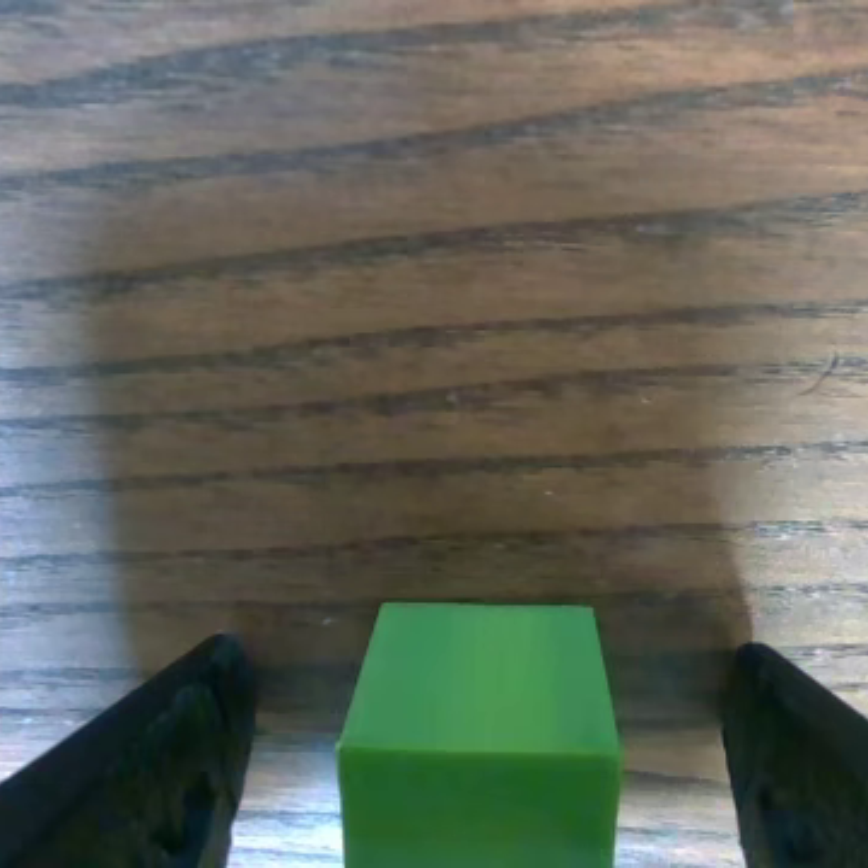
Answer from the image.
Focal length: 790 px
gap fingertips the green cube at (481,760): 1 inch.
